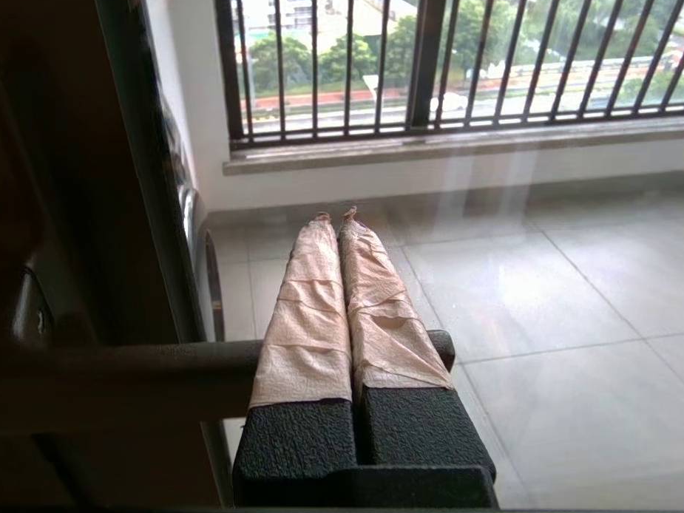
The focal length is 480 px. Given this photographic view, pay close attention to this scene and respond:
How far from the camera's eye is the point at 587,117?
7.496ft

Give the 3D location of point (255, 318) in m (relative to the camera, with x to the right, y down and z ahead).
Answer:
(-0.294, 0.208, 1.590)

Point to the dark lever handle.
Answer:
[145,358]

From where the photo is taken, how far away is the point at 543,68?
6.777ft

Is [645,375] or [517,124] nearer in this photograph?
[645,375]

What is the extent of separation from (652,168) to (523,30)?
3.219 ft

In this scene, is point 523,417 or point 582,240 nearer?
point 523,417

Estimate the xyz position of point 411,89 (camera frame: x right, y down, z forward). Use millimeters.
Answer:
(268, -662, 1942)

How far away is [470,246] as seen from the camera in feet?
6.34

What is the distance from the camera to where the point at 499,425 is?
1.35 meters

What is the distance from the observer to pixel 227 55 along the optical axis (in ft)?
5.35

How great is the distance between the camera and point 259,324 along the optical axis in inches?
62.00

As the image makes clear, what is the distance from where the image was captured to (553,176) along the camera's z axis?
221.7cm

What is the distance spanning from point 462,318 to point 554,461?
0.51m

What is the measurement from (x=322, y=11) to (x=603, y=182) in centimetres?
149.1

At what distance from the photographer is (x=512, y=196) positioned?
2.18 metres

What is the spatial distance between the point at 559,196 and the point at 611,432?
1.14 meters
